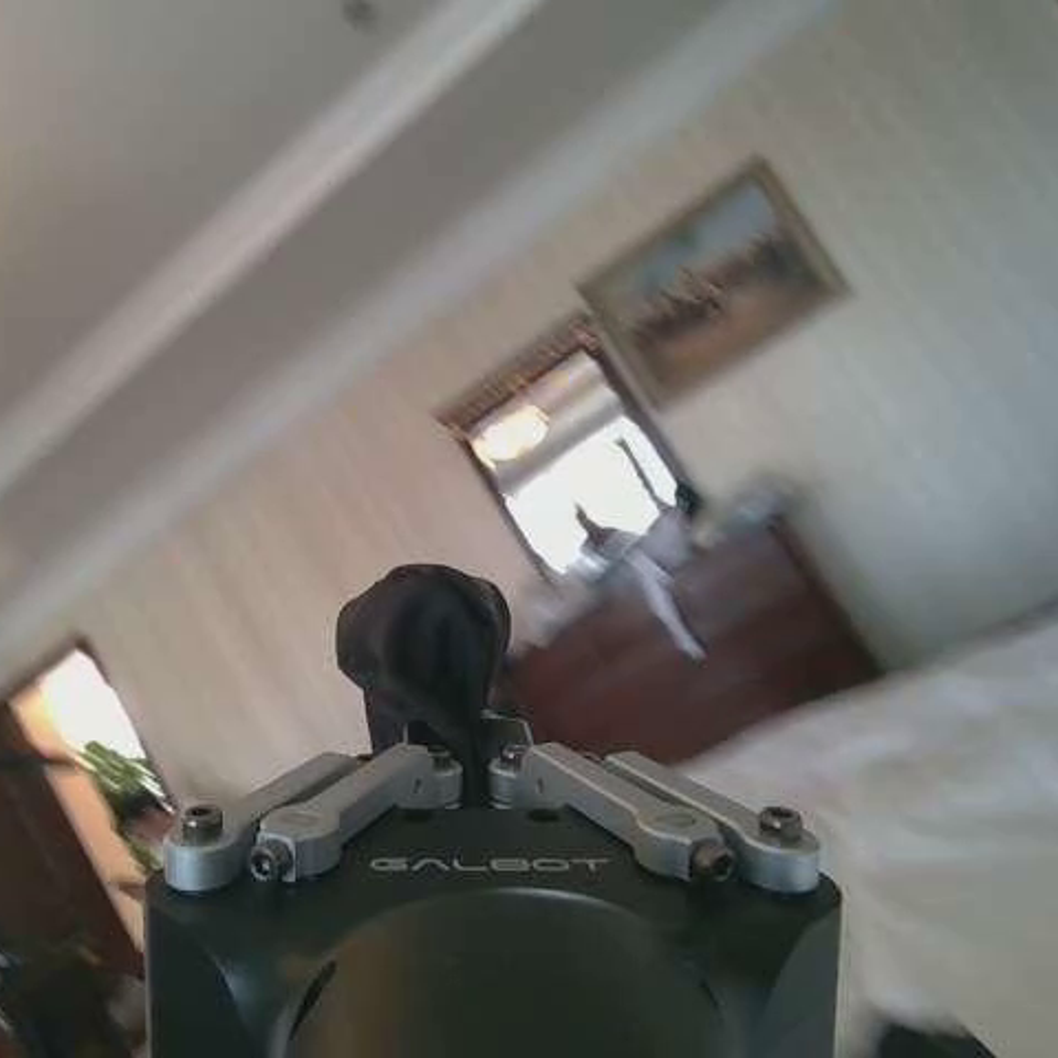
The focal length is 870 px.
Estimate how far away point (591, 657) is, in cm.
311.3
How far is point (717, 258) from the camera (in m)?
3.25
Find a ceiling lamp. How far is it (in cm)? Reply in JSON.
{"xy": [523, 428], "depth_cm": 354.4}
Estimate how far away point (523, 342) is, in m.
3.56
